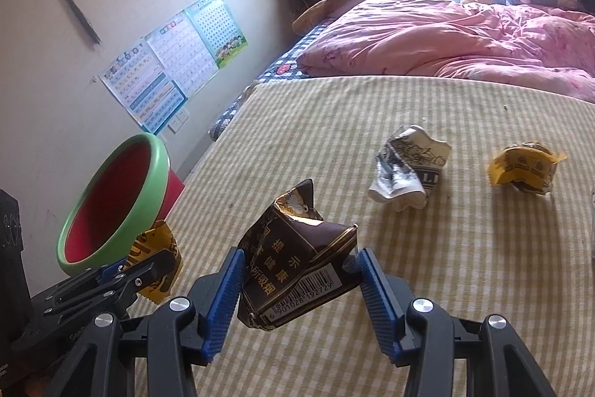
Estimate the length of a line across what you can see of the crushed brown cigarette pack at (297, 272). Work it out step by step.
Actual size ~ 5.0 cm
Opposite edges: (265, 210), (316, 308)
Apparent size = sqrt((316 - 265)**2 + (308 - 210)**2) = 110 px
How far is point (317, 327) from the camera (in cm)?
16.8
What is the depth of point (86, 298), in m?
0.109
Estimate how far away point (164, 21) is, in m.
1.332
